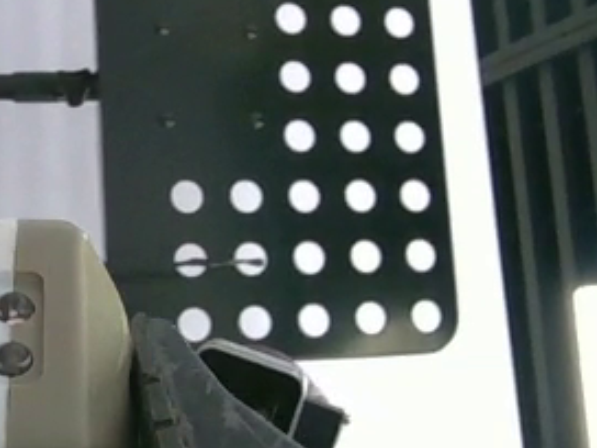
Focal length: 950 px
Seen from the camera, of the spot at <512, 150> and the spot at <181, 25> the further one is the spot at <512, 150>.
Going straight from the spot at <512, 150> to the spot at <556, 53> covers 0.31 m.
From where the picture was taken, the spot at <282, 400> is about 0.35 m away.
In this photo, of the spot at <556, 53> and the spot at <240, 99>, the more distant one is the spot at <556, 53>.
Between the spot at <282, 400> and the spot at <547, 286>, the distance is 2.63 m.
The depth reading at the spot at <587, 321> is 2.74 m.
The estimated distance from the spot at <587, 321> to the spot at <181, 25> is 2.29 m.
